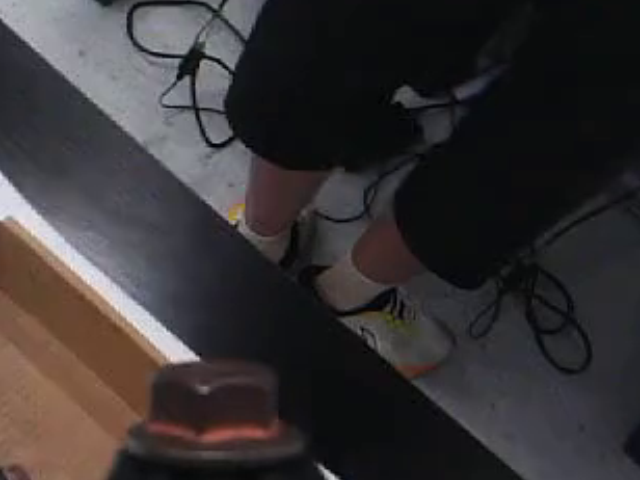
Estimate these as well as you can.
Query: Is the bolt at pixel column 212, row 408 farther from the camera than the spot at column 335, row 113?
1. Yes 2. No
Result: 2.
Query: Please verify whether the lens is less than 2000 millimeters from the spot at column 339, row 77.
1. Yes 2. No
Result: 1.
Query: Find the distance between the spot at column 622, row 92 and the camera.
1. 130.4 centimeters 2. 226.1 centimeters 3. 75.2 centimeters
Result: 3.
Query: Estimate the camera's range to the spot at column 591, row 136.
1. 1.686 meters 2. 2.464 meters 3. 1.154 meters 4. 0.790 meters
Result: 4.
